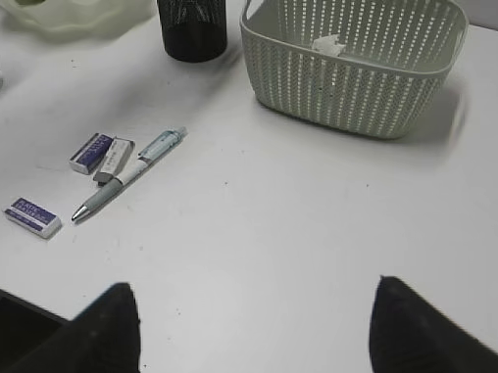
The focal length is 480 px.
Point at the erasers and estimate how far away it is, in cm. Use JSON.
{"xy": [33, 218], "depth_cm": 40.5}
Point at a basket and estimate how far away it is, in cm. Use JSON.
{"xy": [354, 79], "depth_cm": 42.9}
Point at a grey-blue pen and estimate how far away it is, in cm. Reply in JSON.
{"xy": [128, 175], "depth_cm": 44.2}
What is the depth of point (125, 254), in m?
0.40
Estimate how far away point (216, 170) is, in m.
0.46
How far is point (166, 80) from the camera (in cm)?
54.2
